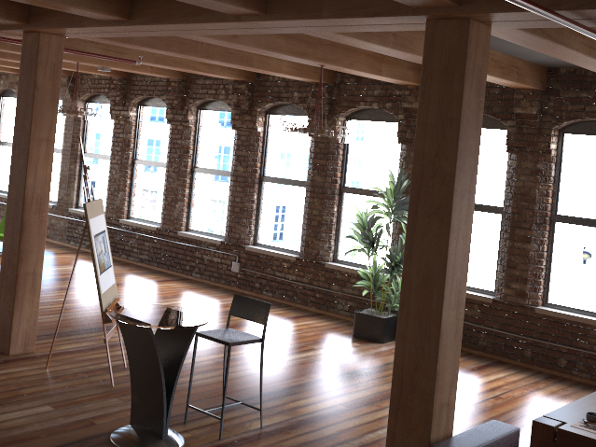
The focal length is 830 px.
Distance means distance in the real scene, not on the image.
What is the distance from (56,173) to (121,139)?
219 centimetres

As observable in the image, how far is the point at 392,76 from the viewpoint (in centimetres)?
965

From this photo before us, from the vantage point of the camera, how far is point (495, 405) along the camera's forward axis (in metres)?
8.09

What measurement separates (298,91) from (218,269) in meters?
3.01

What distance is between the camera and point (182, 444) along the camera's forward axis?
610cm

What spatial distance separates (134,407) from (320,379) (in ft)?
8.28

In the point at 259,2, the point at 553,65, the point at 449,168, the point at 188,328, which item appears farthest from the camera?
the point at 553,65

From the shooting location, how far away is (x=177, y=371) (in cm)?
604

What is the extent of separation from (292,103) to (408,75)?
7.45ft

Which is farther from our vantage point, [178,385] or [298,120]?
[298,120]

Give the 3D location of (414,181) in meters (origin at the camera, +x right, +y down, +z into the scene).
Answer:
(0.71, -0.26, 5.09)

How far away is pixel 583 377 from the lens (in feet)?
30.7

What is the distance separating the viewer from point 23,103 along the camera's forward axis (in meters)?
7.67

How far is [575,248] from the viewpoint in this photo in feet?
31.3

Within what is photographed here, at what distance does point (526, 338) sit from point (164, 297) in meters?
4.71

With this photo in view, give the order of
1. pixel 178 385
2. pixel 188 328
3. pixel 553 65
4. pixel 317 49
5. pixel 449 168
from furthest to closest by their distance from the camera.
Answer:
pixel 553 65 → pixel 317 49 → pixel 178 385 → pixel 188 328 → pixel 449 168

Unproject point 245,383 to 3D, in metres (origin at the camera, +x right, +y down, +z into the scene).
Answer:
(-0.49, 1.47, 7.85)

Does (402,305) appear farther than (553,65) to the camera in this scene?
No

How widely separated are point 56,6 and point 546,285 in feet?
20.8

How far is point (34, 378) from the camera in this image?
7234mm

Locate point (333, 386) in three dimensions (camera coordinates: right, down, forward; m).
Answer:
(0.33, 1.53, 8.07)

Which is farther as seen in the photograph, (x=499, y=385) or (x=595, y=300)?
(x=595, y=300)

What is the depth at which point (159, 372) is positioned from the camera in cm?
591
